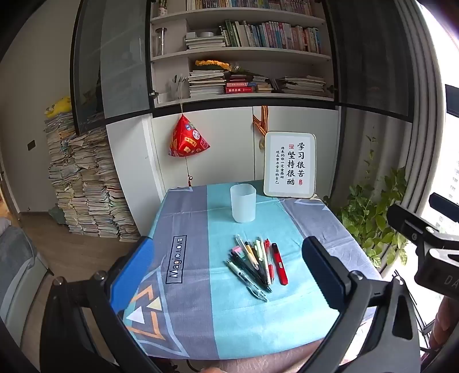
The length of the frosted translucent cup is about 12 cm.
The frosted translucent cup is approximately 7 cm in width.
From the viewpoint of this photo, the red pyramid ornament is 73 cm away.
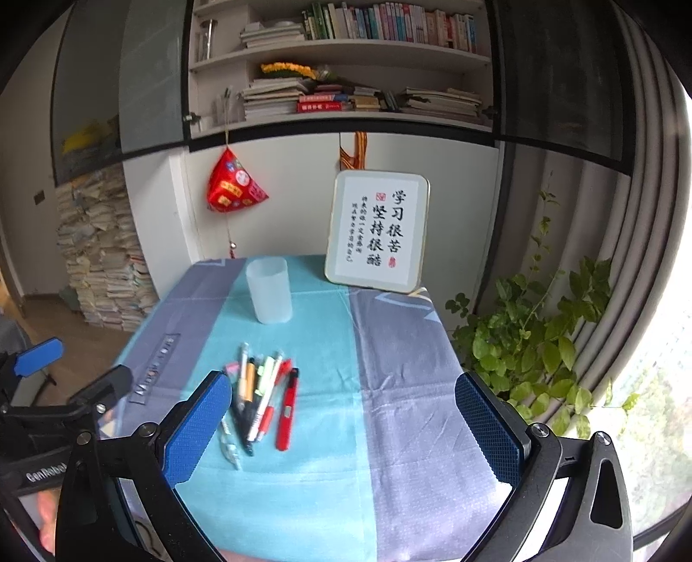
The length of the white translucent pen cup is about 11 cm.
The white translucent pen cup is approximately 7 cm in width.
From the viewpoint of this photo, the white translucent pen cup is 41 cm away.
